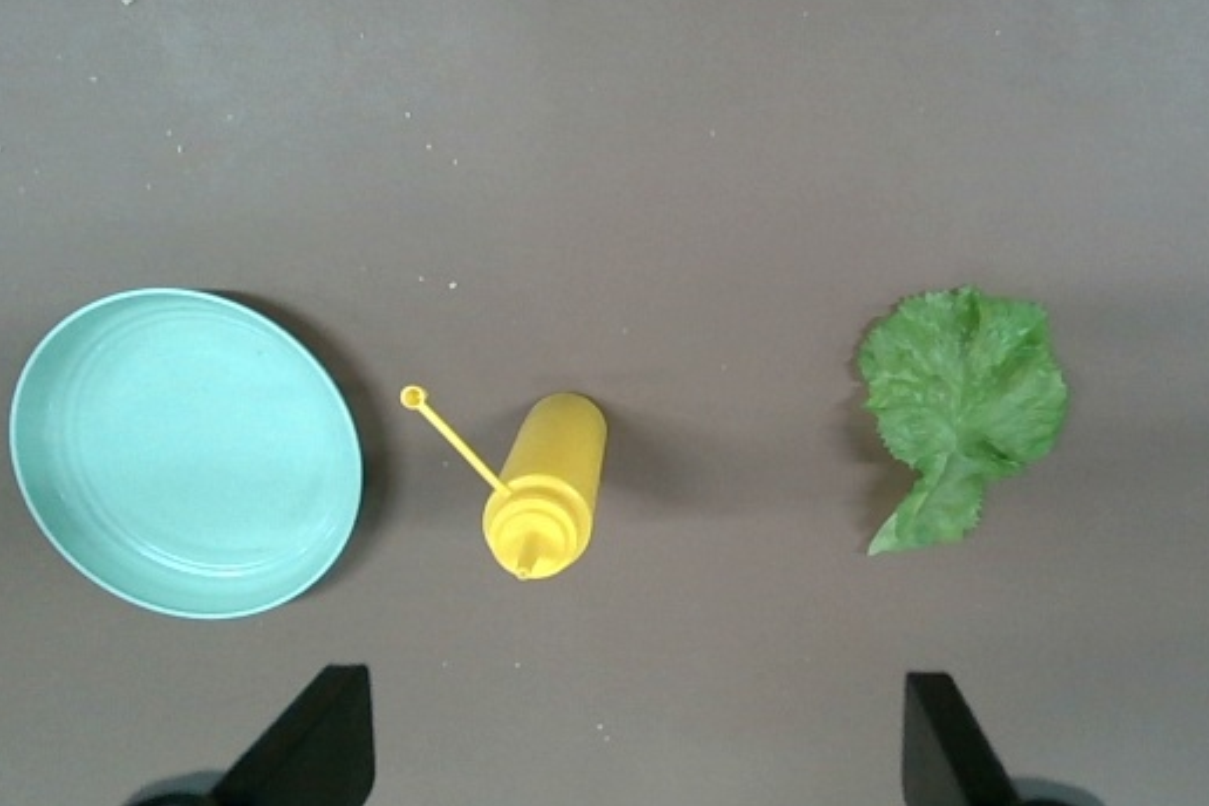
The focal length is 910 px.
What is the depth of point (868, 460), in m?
0.539
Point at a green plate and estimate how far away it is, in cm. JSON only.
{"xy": [188, 453], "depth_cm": 53.2}
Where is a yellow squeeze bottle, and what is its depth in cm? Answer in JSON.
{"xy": [542, 509], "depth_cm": 38.7}
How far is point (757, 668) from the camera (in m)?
0.571
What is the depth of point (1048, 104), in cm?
48.9
